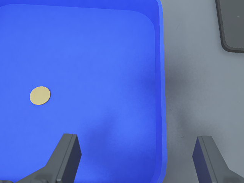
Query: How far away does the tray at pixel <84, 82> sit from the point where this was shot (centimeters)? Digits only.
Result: 21.6
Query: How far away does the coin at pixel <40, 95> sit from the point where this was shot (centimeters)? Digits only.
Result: 20.9
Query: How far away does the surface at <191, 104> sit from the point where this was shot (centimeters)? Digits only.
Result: 20.7
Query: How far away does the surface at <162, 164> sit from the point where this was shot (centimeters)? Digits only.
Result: 14.9
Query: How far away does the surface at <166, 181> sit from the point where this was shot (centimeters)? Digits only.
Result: 17.9
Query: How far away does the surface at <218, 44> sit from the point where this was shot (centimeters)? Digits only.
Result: 23.6
